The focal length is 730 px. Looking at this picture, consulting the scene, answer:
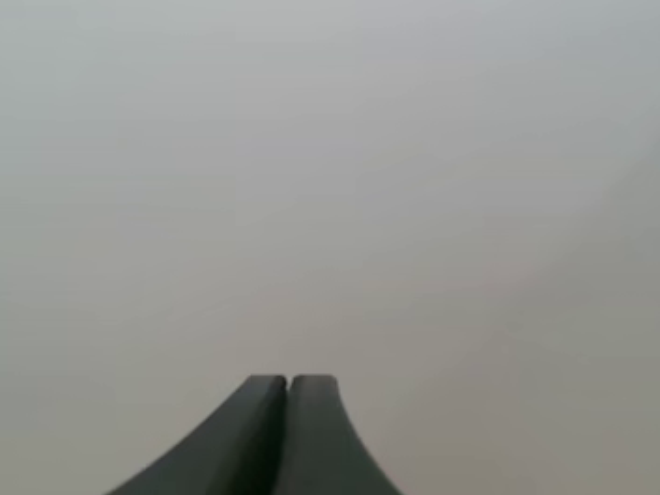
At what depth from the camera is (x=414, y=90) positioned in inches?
20.96

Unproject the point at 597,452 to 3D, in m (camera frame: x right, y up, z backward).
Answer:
(0.226, -0.174, -0.607)

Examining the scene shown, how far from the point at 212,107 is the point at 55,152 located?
11.0 centimetres

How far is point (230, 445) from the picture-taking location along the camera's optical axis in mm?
92

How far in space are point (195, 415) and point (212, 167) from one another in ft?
0.61

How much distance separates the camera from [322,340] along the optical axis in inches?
21.85

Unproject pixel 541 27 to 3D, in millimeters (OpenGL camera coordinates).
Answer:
(161, 168, -538)

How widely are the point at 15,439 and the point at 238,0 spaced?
1.148 feet

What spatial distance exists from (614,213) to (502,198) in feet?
0.32

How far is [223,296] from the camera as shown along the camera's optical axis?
53.8cm

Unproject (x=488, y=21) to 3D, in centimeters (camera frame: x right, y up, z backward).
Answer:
(11.9, 16.9, -53.2)

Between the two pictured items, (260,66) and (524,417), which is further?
(524,417)

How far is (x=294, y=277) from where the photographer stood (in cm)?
54.3

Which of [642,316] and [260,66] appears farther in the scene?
[642,316]

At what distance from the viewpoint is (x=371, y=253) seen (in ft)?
1.80

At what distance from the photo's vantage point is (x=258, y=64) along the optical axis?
0.51 metres

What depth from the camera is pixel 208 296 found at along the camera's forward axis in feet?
1.76

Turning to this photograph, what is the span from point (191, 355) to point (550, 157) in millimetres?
312

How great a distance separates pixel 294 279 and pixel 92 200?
15.3 cm

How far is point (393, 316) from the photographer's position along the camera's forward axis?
560mm
